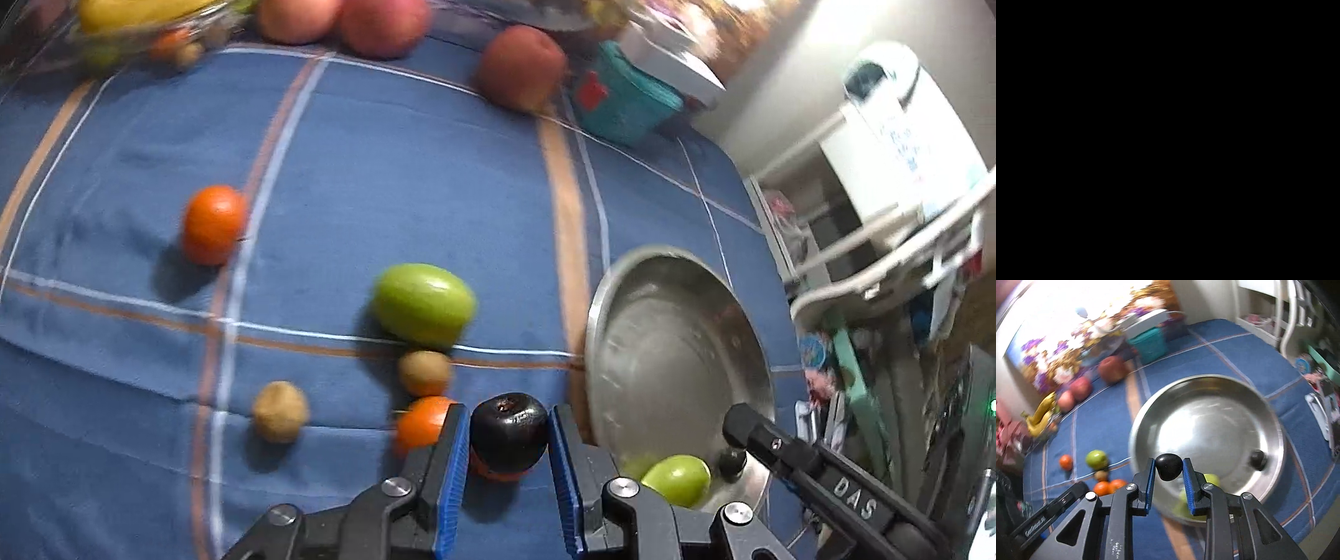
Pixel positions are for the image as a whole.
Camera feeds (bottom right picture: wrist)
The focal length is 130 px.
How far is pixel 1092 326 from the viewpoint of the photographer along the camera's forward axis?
24.7cm

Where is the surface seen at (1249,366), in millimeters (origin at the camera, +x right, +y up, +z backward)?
(186, 139, -232)

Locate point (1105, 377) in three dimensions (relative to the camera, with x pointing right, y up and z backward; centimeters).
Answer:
(-16.0, 13.1, -29.9)

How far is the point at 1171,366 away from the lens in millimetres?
289

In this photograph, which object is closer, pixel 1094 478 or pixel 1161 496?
pixel 1161 496

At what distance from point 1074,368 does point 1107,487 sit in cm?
38.1

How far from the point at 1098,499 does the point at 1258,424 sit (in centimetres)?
22.5

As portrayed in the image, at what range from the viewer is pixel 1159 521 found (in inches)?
6.46

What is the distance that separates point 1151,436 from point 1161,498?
0.103m

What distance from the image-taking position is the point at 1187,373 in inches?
10.48

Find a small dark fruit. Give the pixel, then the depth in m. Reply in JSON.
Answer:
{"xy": [1258, 460], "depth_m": 0.148}

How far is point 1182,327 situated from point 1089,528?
46.7 cm

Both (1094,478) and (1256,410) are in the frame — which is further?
(1094,478)

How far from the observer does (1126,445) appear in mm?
234

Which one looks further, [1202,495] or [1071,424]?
[1071,424]

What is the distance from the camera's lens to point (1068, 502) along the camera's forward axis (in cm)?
10.6

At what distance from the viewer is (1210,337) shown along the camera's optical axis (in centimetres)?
31.1

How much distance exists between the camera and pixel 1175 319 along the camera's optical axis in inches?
11.66
